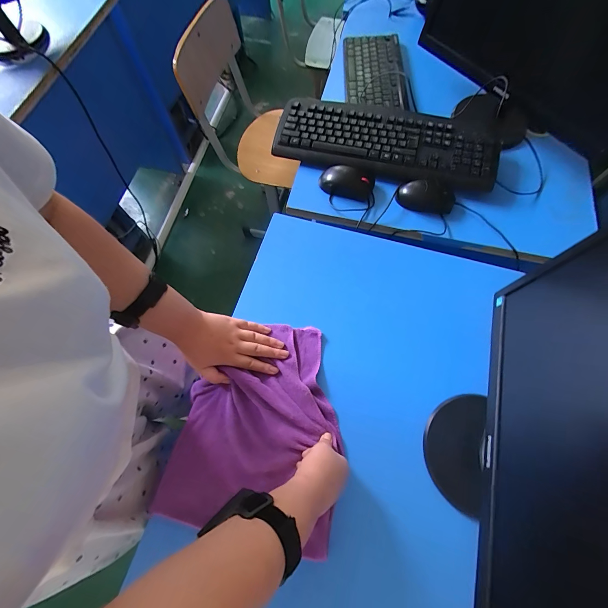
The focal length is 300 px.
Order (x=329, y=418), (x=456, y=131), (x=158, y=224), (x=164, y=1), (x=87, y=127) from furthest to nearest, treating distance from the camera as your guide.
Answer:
(x=158, y=224)
(x=164, y=1)
(x=87, y=127)
(x=456, y=131)
(x=329, y=418)

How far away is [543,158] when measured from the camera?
637 millimetres

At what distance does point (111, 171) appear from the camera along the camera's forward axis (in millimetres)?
1034

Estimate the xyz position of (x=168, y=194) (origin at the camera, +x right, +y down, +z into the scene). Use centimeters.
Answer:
(-69.7, -56.1, 154.6)

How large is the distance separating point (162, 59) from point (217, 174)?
0.504 meters

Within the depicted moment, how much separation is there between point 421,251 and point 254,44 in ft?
7.272

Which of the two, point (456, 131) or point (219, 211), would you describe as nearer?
point (456, 131)

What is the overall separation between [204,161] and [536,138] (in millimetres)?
1576

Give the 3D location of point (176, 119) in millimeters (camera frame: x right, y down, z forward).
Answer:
(-650, -942, 1540)

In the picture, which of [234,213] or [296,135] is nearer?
[296,135]

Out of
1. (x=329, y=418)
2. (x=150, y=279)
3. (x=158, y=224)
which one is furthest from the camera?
(x=158, y=224)

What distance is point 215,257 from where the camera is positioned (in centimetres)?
146.5

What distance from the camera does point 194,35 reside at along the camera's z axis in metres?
0.861

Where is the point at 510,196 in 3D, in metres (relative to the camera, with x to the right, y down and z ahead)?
(0.411, -0.213, 0.599)

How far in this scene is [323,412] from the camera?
0.463 m

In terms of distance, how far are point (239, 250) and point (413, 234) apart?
101.5cm

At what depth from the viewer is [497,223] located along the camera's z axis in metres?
0.614

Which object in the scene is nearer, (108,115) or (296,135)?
(296,135)

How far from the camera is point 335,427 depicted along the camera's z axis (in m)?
0.458

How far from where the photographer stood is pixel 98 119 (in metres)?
1.199

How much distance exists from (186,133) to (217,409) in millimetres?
1618

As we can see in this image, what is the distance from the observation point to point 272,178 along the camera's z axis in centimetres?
102.9

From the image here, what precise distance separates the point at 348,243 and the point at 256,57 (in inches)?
84.30
